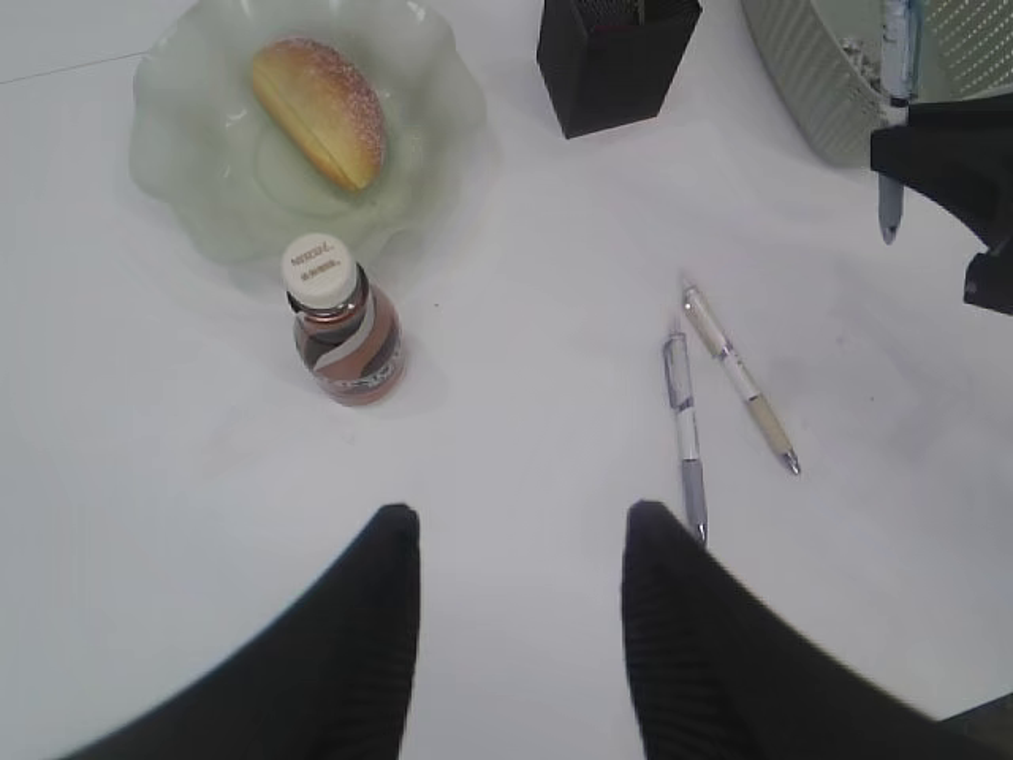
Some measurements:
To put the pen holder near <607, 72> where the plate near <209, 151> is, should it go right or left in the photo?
left
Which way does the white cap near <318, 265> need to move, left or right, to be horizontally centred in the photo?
right
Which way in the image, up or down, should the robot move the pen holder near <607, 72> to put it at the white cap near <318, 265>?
down
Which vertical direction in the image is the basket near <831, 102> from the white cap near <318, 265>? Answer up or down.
up
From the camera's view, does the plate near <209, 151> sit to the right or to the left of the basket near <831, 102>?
left
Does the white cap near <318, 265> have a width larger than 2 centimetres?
yep
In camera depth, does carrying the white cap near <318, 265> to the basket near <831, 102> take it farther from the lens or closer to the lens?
farther
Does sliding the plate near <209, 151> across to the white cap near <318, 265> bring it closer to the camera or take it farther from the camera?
closer
